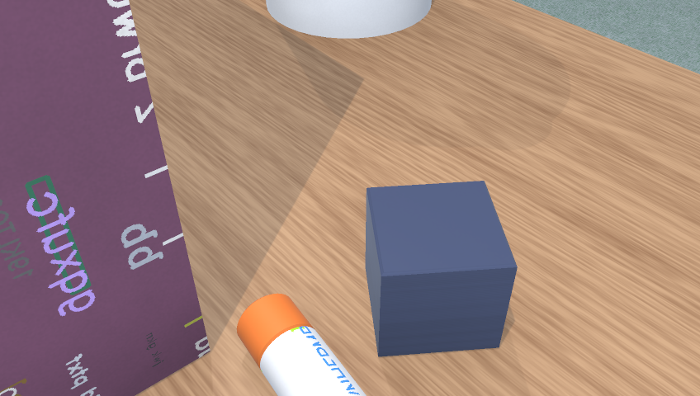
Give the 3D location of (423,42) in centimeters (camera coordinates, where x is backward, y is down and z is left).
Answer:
(-31.9, -7.5, -3.5)

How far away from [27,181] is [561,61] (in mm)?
247

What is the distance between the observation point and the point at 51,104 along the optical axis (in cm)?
11.8

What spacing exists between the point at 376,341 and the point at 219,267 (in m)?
0.057

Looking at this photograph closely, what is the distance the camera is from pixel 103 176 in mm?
132

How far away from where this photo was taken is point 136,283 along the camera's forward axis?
0.152 meters

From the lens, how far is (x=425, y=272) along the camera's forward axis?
0.527ft

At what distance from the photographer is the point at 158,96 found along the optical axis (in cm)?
28.4

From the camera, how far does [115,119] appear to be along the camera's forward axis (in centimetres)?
12.7

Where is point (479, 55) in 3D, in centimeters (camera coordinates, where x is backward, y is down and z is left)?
(-30.9, -6.6, -6.0)

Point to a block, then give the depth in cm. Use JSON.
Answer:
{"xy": [437, 268], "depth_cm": 16.1}

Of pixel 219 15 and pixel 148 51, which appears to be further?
pixel 219 15

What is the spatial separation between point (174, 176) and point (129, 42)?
12.5cm

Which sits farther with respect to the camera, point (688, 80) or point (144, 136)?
point (688, 80)

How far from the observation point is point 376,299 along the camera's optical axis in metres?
0.175

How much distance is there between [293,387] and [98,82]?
0.269ft

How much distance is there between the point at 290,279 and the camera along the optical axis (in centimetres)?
20.4

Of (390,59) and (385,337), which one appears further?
(390,59)
